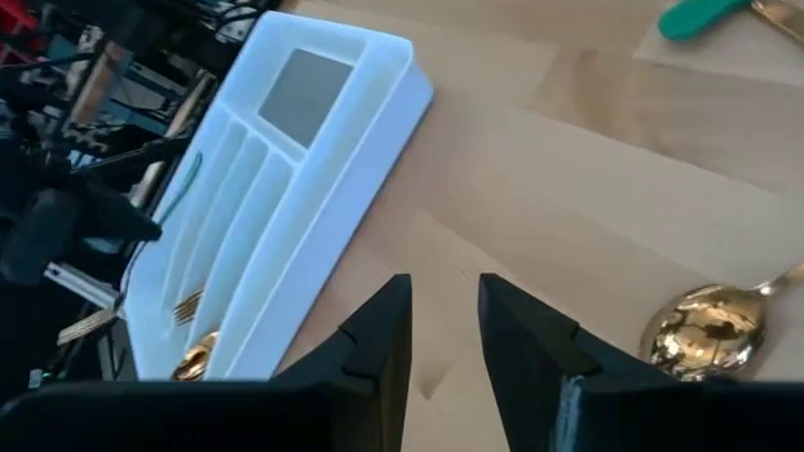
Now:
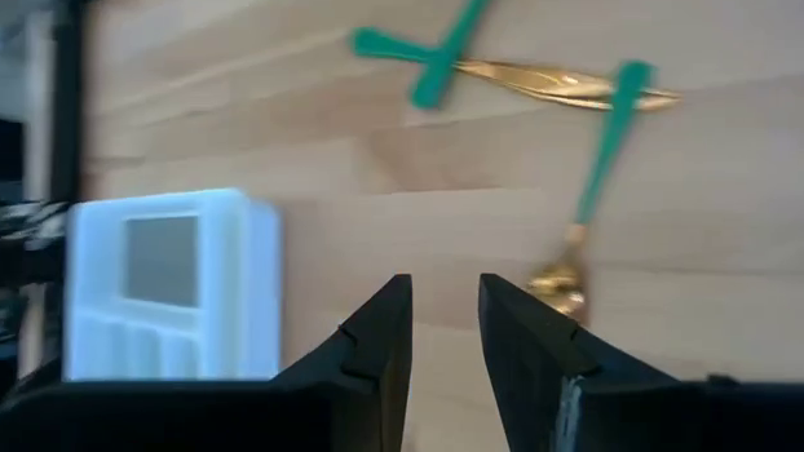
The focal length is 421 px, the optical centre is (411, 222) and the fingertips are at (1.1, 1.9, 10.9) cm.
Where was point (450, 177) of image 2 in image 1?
[652, 135]
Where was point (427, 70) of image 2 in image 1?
out of view
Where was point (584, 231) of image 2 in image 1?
out of view
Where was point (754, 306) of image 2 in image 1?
out of view
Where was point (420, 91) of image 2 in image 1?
[675, 15]
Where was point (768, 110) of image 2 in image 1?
out of view
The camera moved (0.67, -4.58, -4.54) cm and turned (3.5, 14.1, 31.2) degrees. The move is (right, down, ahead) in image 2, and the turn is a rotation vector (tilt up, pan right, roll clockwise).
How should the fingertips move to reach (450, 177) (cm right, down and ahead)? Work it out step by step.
In image 1: (652, 135)
Lens distortion: small
Corrected for the turn = (652, 135) rotated by (-3.5, -14.1, -31.2) degrees = (468, 92)
Parallax in y = 92 - 177 = -85 px
Pixels from centre = 92 - 222 = -130 px
Depth = (focal length * move down - pixels from centre * move ahead) / parallax = (421 * (-4.58) - (-130) * (-4.54)) / (-85) = (-1928.18 - 590.2) / (-85) = -2518.38 / (-85) = 29.6 cm
Right of the camera = (x - centre x) * depth / focal length = (450 - 411) * 29.6 / 421 = 2.7 cm
Down from the camera = (y - centre y) * depth / focal length = (177 - 222) * 29.6 / 421 = -3.2 cm
Offset = (right, down, depth) - fingertips = (2.7, -3.2, 29.6) - (1.1, 1.9, 10.9) = (1.6, -5.1, 18.7) cm
Between the fingers? no
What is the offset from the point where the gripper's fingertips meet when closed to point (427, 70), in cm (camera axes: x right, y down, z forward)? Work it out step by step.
In image 1: out of view, so can't triangulate
Depth by eye ~ 29.3 cm
Right of the camera = (x - centre x) * depth / focal length = (427 - 411) * 29.3 / 421 = 1.1 cm
Down from the camera = (y - centre y) * depth / focal length = (70 - 222) * 29.3 / 421 = -10.6 cm
Offset = (right, down, depth) - fingertips = (1.1, -10.6, 29.3) - (1.1, 1.9, 10.9) = (0.0, -12.5, 18.4) cm
Between the fingers? no
